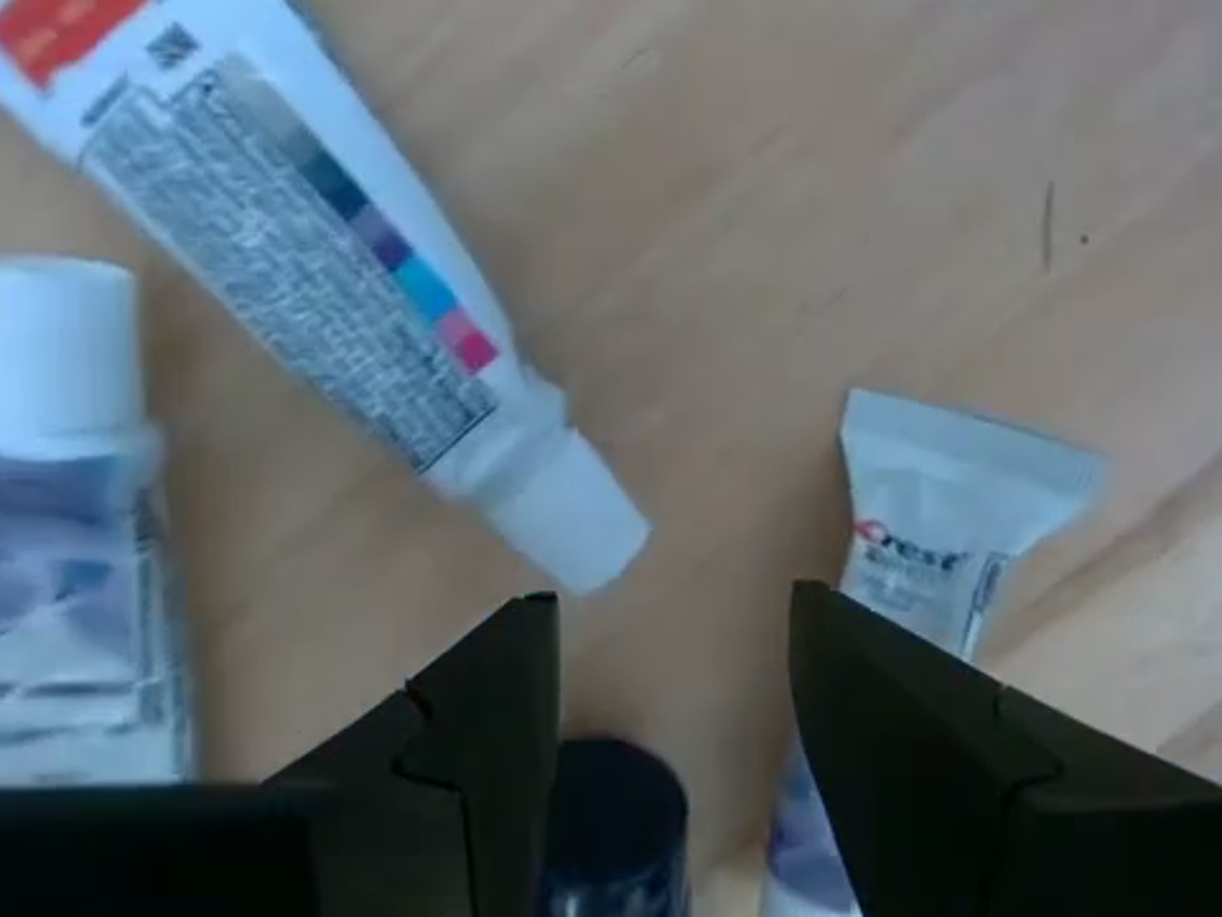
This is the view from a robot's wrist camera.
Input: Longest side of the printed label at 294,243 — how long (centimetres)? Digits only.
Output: 5.3
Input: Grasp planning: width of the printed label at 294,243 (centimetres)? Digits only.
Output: 2.2
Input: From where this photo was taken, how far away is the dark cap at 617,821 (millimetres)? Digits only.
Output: 127
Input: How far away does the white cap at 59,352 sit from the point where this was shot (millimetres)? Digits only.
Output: 93
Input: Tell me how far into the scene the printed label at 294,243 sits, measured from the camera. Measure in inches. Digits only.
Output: 3.8
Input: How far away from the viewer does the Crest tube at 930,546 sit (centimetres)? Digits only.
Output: 12.8
